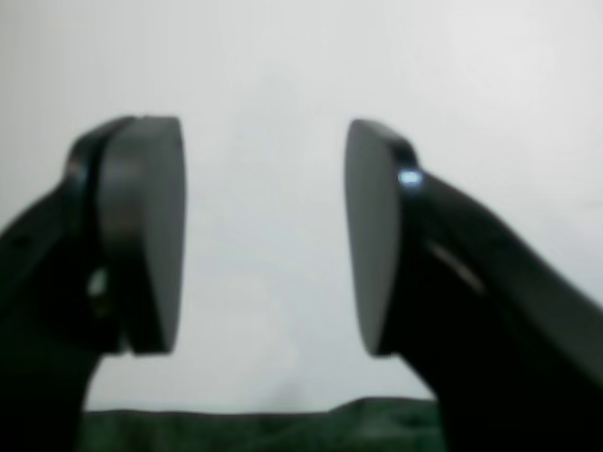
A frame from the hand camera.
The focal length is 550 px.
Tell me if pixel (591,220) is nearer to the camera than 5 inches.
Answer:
no
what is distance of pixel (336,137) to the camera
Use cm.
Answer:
approx. 22.2 centimetres
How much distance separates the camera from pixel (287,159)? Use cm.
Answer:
approx. 22.8 centimetres
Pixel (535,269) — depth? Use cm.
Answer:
approx. 7.4 centimetres
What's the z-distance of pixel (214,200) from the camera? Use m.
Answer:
approx. 0.237 metres
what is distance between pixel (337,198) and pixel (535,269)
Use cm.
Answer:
approx. 14.0 centimetres
